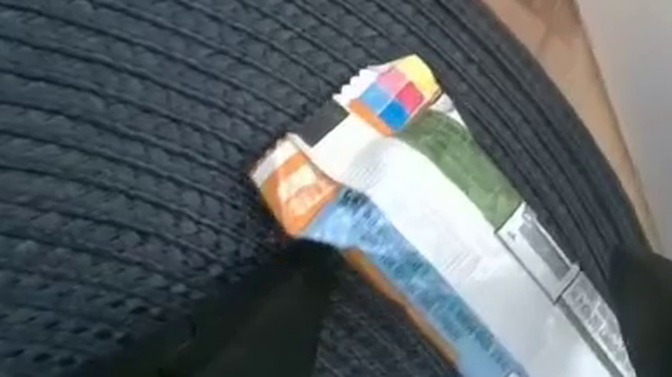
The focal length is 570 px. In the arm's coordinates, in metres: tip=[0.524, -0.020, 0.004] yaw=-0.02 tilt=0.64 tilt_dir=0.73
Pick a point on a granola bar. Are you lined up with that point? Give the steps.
Granola bar: pixel (450, 271)
Where the gripper would land, going straight down: (469, 266)
Offset right in the image ≈ -0.009 m
Offset up in the image ≈ 0.000 m
Image right, in the arm's axes = (cos(yaw), sin(yaw)) = (cos(-0.02), sin(-0.02)) = (1.000, -0.020)
Image up, in the arm's axes = (-sin(yaw), cos(yaw)) = (0.020, 1.000)
Move = offset right × image right + offset up × image up = -0.009 × (1.000, -0.020) + 0.000 × (0.020, 1.000) = (-0.009, 0.000) m
New position = tip + move = (0.524, -0.020) + (-0.009, 0.000) = (0.515, -0.020) m
Length of the move = √((-0.009)² + 0.000²) = 0.009 m
Lined up (within 0.02 m)? 0.009 < 0.02, so yes
